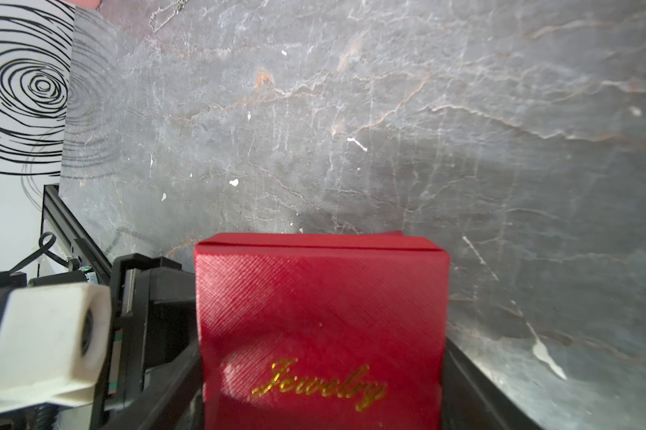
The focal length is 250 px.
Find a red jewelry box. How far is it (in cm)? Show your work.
Pixel: (322, 312)
Edges: (198, 330), (444, 332)
Span in the image = sqrt((444 - 198)^2 + (332 - 330)^2) = 246 px
Real span ≈ 8.0 cm
Depth = focal length * real span / span in the image = 250 * 8.0 / 246 = 8.1 cm
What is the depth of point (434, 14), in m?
0.132
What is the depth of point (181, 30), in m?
0.256
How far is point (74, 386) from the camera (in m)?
0.093
